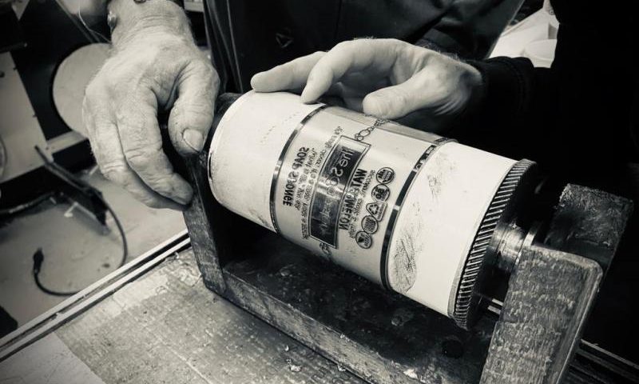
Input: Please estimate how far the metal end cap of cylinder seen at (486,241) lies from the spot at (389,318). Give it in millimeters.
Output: 137 millimeters
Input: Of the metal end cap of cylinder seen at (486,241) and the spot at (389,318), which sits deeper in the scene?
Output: the spot at (389,318)
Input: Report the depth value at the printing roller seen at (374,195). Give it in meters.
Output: 0.371 meters
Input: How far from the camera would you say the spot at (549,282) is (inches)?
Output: 12.3 inches
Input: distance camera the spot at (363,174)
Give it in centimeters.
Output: 37.7 centimeters
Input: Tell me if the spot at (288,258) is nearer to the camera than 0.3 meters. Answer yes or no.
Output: no
